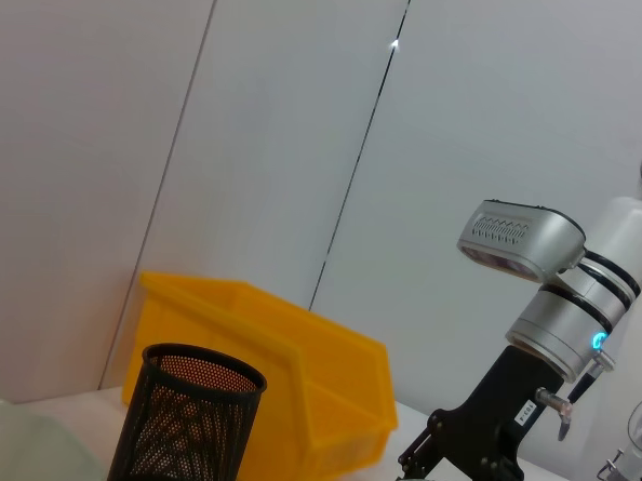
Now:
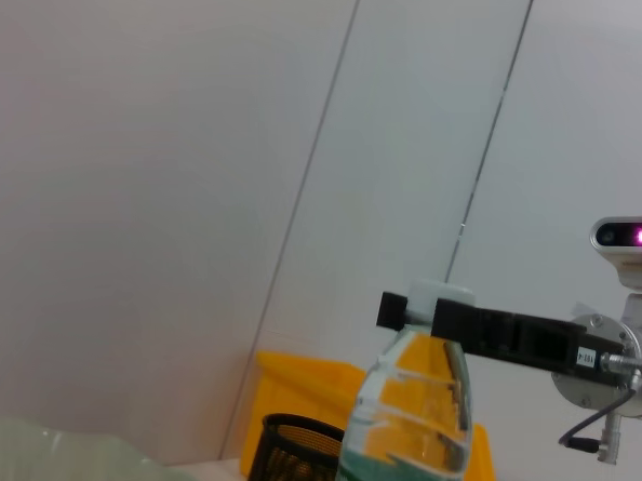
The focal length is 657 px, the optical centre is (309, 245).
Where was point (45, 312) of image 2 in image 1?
out of view
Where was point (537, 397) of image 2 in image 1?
[433, 308]
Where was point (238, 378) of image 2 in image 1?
[118, 302]
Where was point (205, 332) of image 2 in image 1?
[76, 251]
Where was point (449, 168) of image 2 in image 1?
[352, 70]
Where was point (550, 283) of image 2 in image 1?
[450, 195]
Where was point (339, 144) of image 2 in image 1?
[232, 34]
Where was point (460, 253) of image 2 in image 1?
[361, 163]
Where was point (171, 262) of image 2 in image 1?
[27, 168]
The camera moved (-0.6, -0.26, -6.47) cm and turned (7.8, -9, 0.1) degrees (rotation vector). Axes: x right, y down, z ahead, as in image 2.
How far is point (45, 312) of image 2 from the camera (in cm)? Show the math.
In image 1: out of view, so can't triangulate
Depth by eye ≈ 48.7 cm
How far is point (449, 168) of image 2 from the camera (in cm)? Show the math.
In image 1: (352, 70)
Lens distortion: small
With the camera's turn undone = (352, 70) rotated by (-7.8, 9, -0.1) degrees = (455, 160)
Shift in y = 160 − 168 = -8 px, too small to triangulate
Depth by eye ≈ 93.6 cm
